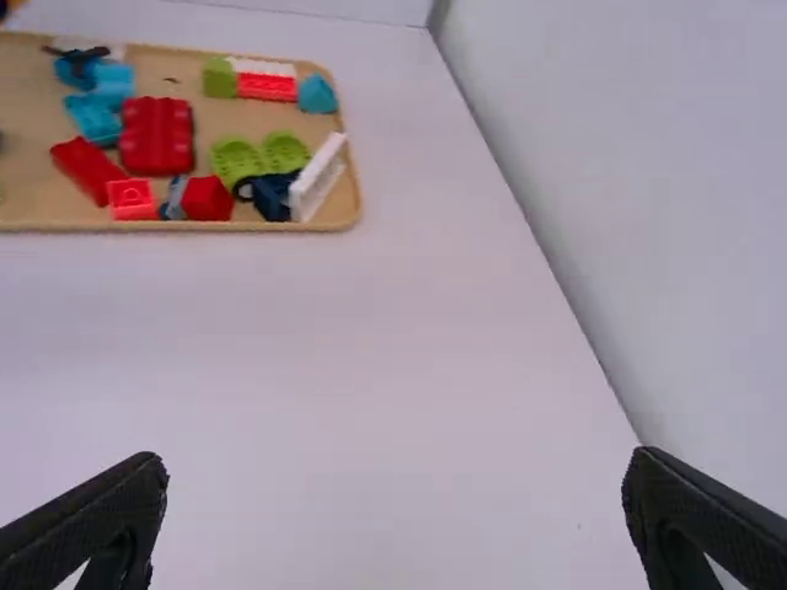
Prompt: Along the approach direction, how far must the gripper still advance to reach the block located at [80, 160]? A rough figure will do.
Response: Around 34 cm

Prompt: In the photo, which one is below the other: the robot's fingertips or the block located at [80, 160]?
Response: The robot's fingertips

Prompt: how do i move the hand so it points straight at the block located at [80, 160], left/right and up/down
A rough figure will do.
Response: 27 cm left, 0 cm up

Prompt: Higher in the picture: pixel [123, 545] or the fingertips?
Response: The fingertips

